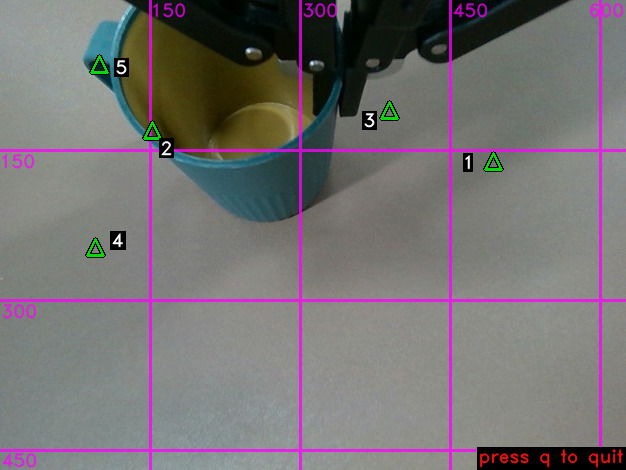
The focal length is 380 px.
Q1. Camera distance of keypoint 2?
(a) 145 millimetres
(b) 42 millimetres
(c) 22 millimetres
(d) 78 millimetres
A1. (a)

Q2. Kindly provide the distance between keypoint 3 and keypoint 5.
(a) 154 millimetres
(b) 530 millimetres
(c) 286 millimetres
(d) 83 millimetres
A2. (a)

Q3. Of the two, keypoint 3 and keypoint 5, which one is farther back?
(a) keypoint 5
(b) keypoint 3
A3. (b)

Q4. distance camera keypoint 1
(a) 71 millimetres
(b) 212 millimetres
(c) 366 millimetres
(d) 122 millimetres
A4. (b)

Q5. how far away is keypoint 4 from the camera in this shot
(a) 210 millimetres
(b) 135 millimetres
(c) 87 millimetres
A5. (a)

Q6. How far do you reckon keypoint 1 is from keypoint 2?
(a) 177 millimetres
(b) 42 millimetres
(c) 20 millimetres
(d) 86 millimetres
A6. (a)

